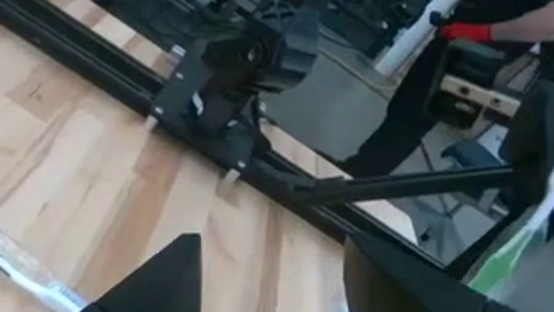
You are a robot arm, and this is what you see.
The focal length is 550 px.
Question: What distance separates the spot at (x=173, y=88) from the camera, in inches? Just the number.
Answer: 24.1

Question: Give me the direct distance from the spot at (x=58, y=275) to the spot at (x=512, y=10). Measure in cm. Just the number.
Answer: 183.3

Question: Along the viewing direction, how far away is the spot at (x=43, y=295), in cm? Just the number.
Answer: 34.8

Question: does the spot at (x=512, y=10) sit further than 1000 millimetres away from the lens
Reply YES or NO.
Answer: YES.

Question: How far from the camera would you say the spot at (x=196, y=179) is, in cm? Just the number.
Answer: 56.8

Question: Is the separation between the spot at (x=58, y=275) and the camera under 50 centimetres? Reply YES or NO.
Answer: YES.

